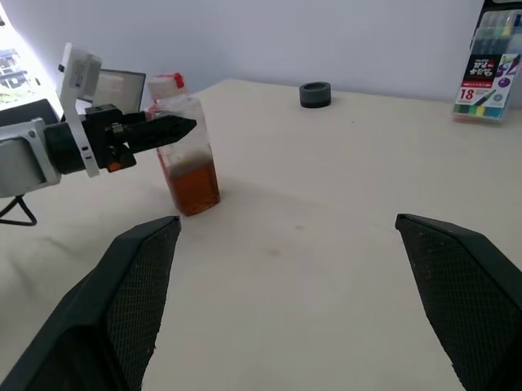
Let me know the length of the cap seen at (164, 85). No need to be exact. 4 centimetres
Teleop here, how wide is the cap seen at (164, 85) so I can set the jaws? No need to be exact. 2 centimetres
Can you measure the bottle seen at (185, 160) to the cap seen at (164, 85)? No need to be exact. 8 centimetres
